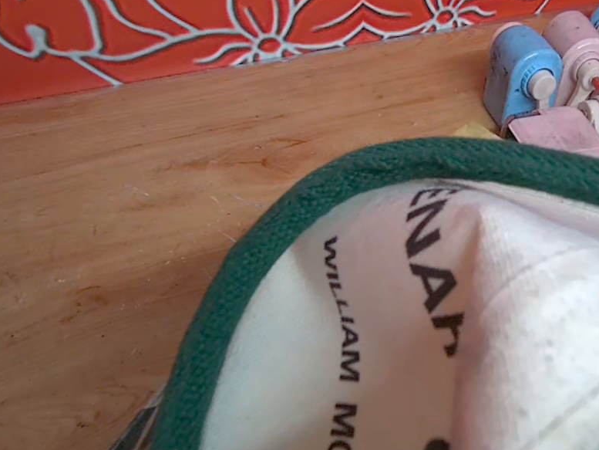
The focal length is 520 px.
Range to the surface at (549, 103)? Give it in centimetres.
The depth is 45.0 centimetres.
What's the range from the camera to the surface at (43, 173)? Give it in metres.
0.496 metres or so.
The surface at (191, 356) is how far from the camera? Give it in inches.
I'd estimate 5.6 inches.
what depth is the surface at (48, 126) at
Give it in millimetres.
Looks like 538 millimetres.
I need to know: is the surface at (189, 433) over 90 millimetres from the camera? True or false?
True.
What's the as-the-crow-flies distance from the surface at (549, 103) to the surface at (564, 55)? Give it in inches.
It's about 1.8 inches.
